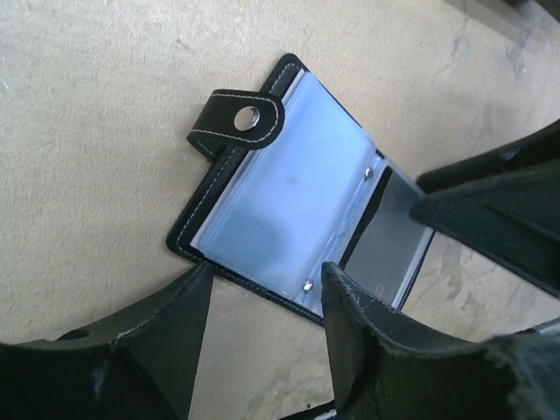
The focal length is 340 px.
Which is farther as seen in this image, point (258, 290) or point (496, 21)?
point (496, 21)

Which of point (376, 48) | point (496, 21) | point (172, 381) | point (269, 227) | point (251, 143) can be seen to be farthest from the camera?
point (496, 21)

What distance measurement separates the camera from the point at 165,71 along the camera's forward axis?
0.436 feet

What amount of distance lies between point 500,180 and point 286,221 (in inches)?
4.03

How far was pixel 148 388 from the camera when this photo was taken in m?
0.075

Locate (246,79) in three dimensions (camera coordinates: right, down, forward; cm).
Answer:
(-1.7, -6.0, 15.1)

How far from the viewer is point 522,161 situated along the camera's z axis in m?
0.193

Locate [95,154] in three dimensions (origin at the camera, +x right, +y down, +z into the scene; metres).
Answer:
(-0.069, -0.021, 0.124)

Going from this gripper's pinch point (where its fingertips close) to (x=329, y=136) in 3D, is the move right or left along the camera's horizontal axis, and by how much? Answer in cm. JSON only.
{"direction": "right", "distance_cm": 3.0}

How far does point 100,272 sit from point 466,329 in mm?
287

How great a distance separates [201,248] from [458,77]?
0.685 feet

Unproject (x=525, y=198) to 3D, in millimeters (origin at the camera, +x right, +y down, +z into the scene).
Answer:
(110, -7, 154)

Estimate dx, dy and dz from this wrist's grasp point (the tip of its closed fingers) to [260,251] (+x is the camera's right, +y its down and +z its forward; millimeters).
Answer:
(-3, -7, 11)

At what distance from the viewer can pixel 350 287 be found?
11.0 centimetres

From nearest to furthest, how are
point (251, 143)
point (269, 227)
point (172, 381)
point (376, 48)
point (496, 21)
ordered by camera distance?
point (172, 381) < point (251, 143) < point (269, 227) < point (376, 48) < point (496, 21)

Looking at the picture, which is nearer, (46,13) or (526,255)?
(46,13)

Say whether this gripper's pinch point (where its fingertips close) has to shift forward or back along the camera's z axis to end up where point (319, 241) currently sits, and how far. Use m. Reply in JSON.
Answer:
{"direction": "forward", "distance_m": 0.028}

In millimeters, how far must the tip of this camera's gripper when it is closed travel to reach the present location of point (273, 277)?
19

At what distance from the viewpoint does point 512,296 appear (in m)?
0.324

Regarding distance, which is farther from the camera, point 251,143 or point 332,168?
point 332,168

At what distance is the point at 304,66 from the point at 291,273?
100 mm

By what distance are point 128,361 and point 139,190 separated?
83 mm

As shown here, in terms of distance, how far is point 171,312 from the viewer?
0.300 ft

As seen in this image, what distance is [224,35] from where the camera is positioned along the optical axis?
0.470 feet

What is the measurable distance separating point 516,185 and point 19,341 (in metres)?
0.212

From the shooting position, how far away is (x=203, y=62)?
140 millimetres

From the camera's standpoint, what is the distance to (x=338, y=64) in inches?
6.97
